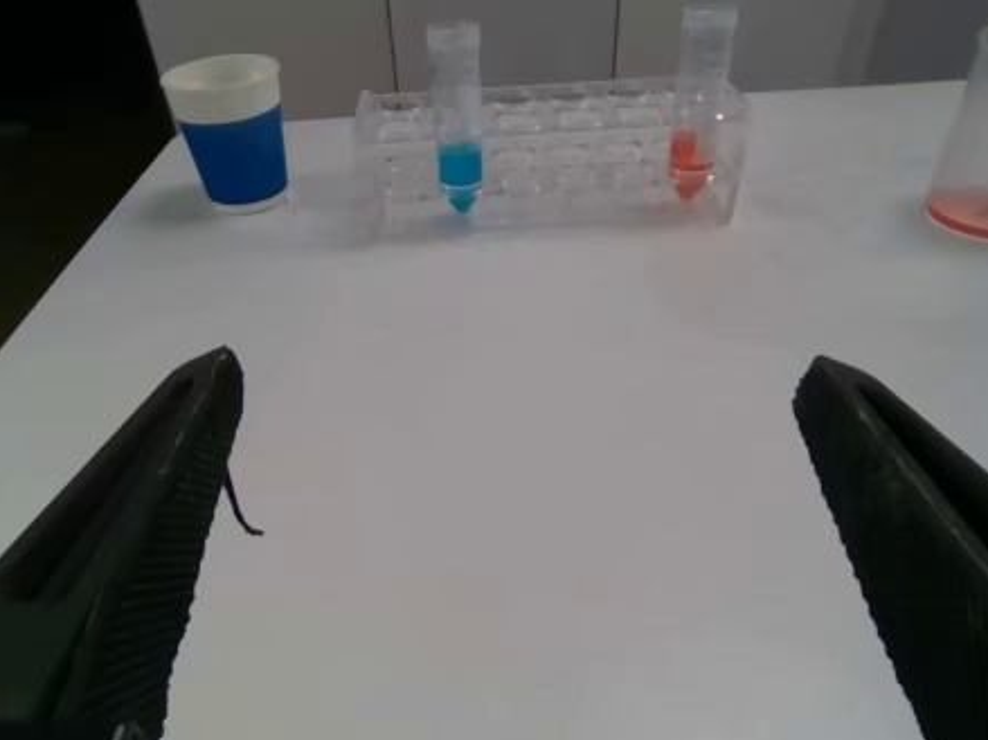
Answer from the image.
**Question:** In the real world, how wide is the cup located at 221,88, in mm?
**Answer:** That'd be about 64 millimeters.

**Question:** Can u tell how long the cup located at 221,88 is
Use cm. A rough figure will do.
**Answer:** Somewhere around 10 centimeters.

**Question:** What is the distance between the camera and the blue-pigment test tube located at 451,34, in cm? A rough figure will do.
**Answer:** 41 centimeters from the camera.

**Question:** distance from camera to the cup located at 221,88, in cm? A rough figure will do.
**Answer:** Close to 45 centimeters.

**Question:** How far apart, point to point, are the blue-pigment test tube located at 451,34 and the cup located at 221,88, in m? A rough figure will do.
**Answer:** That's roughly 0.15 meters.

